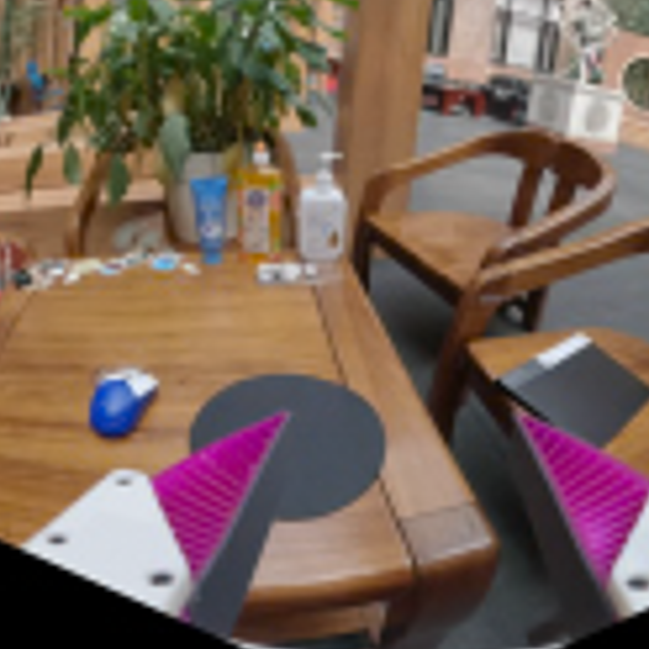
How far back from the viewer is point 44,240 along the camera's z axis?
65.30 inches

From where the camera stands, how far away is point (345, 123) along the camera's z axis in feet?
5.93

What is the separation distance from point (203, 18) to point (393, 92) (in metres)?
0.90

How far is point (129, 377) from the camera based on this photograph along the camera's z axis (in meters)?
0.52

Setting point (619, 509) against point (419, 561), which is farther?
point (419, 561)

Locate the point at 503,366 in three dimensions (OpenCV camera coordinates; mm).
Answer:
(341, 89, 846)

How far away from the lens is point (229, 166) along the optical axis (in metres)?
1.14

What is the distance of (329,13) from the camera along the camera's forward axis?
16.103ft

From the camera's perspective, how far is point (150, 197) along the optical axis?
5.432ft

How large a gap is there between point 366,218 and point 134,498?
144.2 cm

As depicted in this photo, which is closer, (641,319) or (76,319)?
(76,319)

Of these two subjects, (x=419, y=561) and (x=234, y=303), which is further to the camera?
(x=234, y=303)

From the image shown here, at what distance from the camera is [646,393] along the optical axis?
2.527ft

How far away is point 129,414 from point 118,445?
0.128 feet

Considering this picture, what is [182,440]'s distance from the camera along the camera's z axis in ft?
1.58

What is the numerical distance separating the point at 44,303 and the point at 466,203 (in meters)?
2.75

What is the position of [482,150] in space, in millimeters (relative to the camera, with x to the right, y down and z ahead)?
(575, -636, 1541)

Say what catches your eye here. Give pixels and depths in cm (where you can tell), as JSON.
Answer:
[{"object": "wooden table", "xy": [50, 361], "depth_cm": 56.4}, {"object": "potted plant", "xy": [192, 44]}, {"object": "dark round mouse mat", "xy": [303, 435], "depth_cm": 49.5}]
